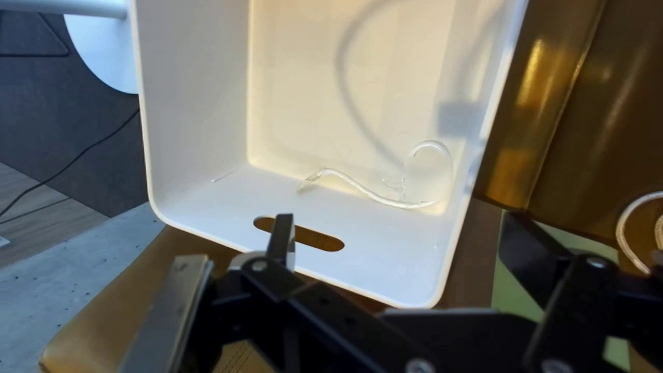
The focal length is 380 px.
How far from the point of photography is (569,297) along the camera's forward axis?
0.092 metres

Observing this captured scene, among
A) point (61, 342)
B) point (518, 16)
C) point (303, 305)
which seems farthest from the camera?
point (61, 342)

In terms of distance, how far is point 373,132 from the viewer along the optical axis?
0.428 metres

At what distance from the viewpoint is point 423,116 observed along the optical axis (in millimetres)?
402

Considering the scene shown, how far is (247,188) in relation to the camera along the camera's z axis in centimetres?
45.5

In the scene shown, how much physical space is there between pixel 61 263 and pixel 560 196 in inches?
28.52

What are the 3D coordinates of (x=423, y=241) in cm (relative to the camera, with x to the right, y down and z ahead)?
(9.6, 5.7, 39.1)

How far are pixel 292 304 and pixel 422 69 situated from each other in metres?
0.346

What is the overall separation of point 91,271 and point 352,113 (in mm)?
514

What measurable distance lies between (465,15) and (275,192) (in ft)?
0.905

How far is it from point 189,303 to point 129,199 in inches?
69.53

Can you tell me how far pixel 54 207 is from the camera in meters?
1.647

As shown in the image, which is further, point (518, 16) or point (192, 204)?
point (192, 204)

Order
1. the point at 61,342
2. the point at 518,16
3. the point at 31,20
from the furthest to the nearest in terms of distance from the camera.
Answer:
the point at 31,20
the point at 61,342
the point at 518,16

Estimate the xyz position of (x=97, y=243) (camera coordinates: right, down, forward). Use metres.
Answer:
(-0.421, 0.103, 0.685)

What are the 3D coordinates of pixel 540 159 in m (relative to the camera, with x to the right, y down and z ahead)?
(0.209, -0.027, 0.378)

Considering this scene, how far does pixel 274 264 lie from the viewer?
0.379 ft

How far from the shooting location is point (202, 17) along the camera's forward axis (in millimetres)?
371

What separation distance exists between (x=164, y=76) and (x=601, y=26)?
0.387 m

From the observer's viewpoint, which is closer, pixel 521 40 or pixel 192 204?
pixel 521 40

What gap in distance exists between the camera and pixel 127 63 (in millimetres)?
1430

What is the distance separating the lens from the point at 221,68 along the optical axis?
1.369ft
